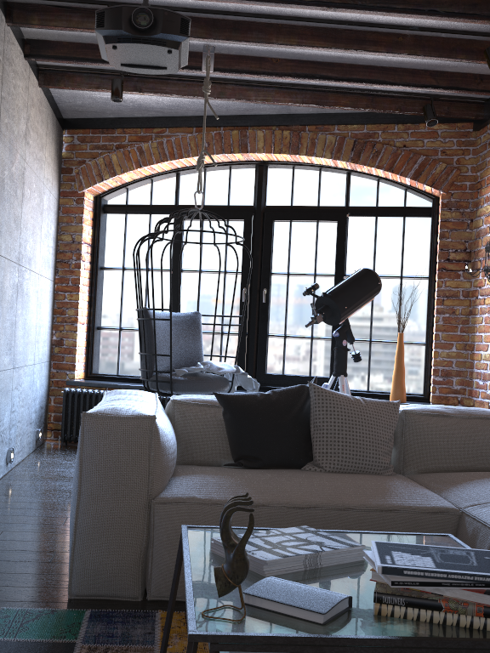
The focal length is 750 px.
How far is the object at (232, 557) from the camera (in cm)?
141.3
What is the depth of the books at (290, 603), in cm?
148.2
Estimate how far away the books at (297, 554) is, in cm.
183.0
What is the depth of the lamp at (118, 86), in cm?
517.8
